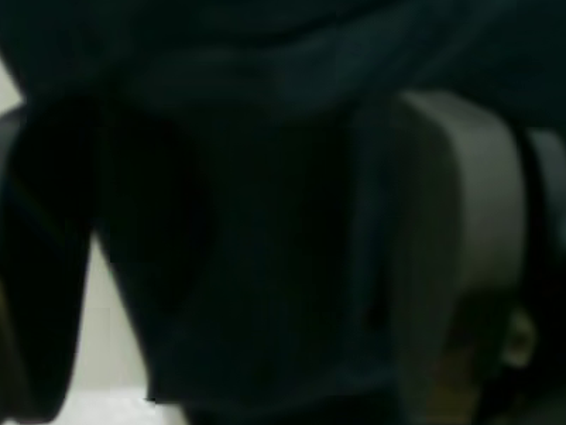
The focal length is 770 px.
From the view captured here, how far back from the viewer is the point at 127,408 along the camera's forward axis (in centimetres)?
16.2

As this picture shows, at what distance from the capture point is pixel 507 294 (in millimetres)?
85

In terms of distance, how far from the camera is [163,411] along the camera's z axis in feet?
0.529

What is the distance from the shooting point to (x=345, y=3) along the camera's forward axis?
127 mm

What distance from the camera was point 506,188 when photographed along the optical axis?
84mm

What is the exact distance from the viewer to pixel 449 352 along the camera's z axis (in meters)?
0.089

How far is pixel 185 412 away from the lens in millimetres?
148

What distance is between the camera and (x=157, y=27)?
0.127 meters

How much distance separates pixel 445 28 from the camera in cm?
12.8
